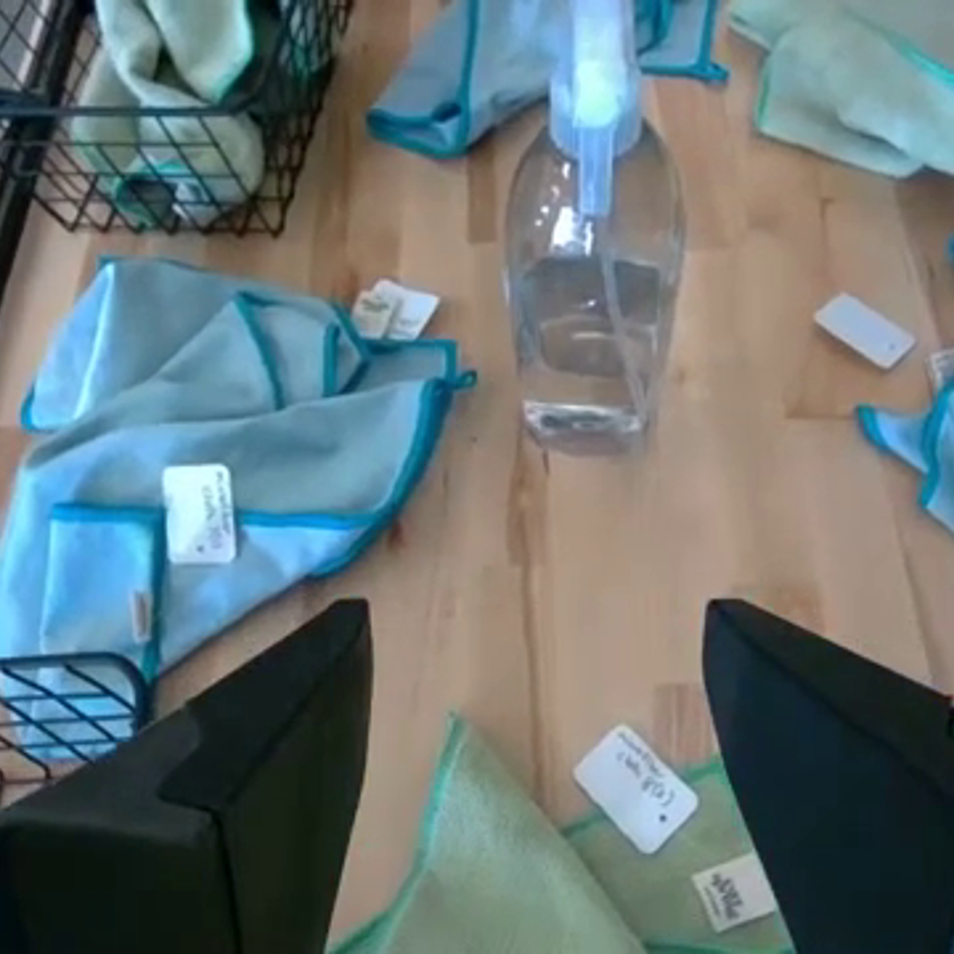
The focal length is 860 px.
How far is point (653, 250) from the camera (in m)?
0.339
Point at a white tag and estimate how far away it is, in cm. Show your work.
Position in the image: (624, 777)
Opposite edges: (594, 748), (675, 829)
Size in the image = √((675 - 594)² + (829 - 748)²) = 115 px
Actual size ≈ 4.9 cm
Depth = focal length · actual size / size in the image = 860 · 4.9 / 115 = 36.6 cm
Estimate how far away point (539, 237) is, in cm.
33.8
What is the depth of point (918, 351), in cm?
47.7
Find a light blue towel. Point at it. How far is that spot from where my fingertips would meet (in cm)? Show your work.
Where the fingertips would meet: at (542, 635), depth ≈ 11.0 cm
Light blue towel: at (210, 369), depth ≈ 49.2 cm
Ahead = object depth - fingertip depth = 49.2 - 11.0 = 38.2 cm
Right of the fingertips ≈ -15.5 cm
Down from the fingertips ≈ -8.5 cm
Distance = √(ahead² + right² + down²) = √(38.2² + (-15.5)² + (-8.5)²) = 42.1 cm
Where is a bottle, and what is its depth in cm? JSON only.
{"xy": [610, 184], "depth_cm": 28.3}
